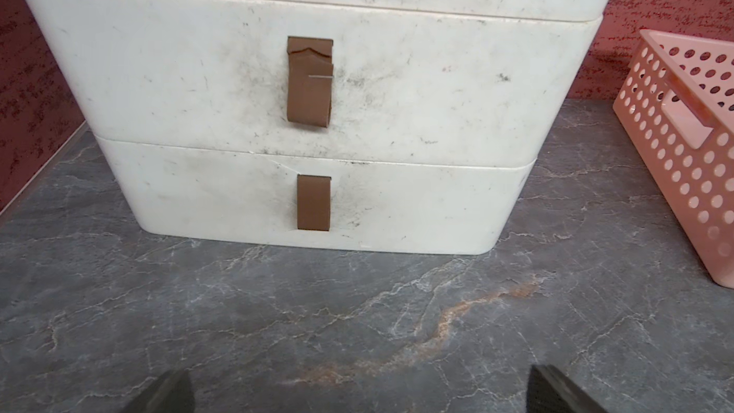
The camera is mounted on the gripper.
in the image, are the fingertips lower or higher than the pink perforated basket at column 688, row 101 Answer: The fingertips are lower in the image.
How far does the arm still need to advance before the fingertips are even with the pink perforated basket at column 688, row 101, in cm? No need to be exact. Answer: In the pointing direction, the distance still to close between the jaws and the pink perforated basket at column 688, row 101 is 22 cm.
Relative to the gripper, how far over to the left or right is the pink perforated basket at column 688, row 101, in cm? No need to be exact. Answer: The left/right gap between the gripper fingers and the pink perforated basket at column 688, row 101 measures 27 cm right.
